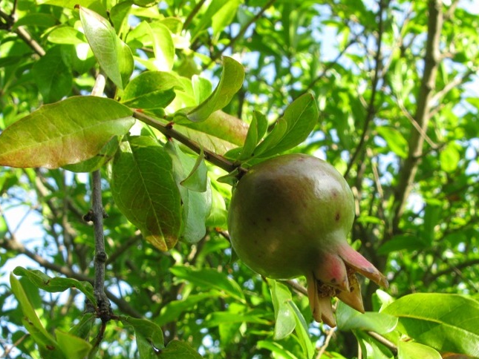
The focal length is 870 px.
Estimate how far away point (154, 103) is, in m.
0.39
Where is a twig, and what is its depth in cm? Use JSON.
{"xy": [189, 143], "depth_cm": 36.8}
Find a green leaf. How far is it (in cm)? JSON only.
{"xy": [61, 133], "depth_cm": 33.5}
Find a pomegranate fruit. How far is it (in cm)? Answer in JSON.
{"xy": [299, 229], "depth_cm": 33.8}
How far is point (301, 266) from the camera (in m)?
0.35
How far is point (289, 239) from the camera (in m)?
0.34
